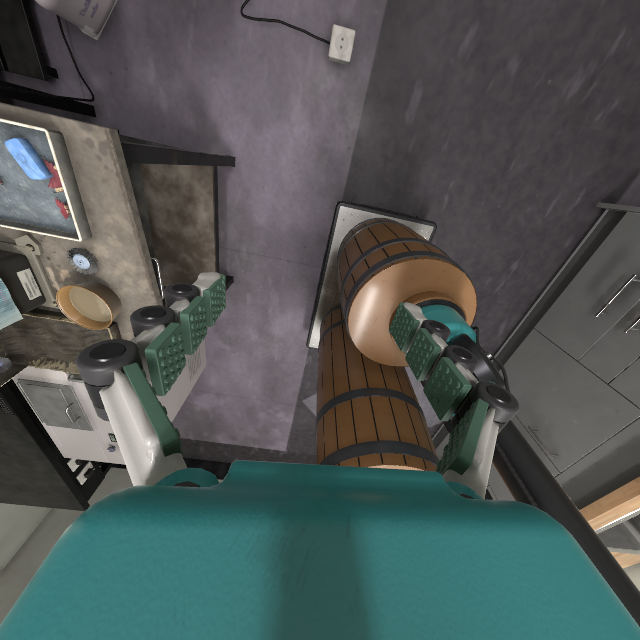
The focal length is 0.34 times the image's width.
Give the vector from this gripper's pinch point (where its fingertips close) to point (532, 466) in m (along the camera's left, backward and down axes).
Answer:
(-0.313, -0.203, 0.220)

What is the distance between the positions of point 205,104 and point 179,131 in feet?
0.54

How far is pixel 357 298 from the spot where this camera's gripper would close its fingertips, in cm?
52.1

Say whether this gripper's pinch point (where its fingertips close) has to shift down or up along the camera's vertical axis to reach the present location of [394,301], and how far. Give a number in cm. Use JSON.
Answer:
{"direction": "up", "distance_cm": 4.3}

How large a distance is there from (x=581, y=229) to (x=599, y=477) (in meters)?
1.16

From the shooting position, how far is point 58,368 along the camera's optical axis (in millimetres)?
718

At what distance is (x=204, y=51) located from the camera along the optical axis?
93.2 centimetres

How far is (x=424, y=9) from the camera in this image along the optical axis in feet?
2.85

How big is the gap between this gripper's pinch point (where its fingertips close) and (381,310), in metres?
0.56

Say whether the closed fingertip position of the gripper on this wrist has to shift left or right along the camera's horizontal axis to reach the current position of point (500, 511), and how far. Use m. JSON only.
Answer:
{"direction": "right", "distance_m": 0.036}

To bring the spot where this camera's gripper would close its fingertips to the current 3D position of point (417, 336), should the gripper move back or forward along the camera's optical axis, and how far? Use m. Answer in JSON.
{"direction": "back", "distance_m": 0.020}

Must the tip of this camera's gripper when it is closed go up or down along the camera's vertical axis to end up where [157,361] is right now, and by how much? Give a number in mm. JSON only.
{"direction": "down", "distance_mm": 21}

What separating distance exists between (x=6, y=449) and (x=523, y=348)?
102.69 inches

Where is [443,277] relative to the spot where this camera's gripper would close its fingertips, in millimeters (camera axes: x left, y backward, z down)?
(-321, -472, -102)

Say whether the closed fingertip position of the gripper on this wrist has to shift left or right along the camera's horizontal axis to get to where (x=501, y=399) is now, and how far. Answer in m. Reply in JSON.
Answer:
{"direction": "right", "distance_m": 0.070}

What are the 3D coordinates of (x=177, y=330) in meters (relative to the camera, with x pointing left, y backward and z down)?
(0.054, -0.092, 0.004)

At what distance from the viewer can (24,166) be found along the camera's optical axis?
0.45 m

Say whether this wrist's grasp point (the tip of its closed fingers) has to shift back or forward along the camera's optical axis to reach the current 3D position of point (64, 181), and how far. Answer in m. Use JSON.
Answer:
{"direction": "forward", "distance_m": 0.311}

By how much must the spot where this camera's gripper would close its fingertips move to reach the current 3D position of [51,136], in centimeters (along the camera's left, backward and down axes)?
(46.7, -27.6, -31.5)

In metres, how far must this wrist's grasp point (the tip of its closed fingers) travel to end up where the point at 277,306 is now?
1.40
